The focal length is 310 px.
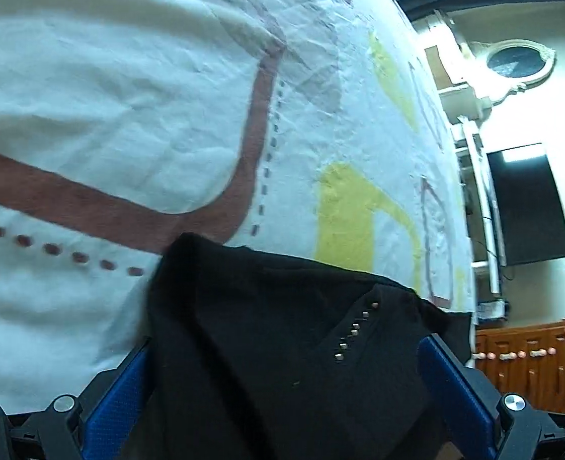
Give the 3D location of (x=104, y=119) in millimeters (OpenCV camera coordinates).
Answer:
(-73, -47, 107)

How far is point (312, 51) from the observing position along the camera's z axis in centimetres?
26.5

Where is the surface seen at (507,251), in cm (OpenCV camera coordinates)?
(140.4, 10.9, 156.3)

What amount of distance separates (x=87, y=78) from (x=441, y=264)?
57.8 centimetres

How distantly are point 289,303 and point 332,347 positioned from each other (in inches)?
1.79

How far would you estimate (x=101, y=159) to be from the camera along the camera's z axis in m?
0.105

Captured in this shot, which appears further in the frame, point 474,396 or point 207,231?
point 207,231

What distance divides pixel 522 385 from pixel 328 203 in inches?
70.18

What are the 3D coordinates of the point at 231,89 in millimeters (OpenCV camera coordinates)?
(-31, -84, 169)

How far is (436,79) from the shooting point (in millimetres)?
2075

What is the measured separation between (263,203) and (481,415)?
145 millimetres

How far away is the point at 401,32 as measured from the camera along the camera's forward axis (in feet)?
2.771

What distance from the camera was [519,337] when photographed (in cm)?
124.8

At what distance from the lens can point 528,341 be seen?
3.964 ft

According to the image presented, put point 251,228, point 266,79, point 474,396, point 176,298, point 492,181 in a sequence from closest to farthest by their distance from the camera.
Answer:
point 474,396 < point 176,298 < point 251,228 < point 266,79 < point 492,181

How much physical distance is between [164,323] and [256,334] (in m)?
0.044

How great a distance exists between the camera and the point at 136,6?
0.121 m

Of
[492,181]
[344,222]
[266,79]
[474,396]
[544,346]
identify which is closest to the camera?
[474,396]

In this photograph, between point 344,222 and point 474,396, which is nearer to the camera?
point 474,396

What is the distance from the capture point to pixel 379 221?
303mm

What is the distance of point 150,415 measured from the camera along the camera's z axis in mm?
98

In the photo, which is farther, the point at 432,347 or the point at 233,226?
the point at 233,226

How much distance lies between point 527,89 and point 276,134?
2.925 m
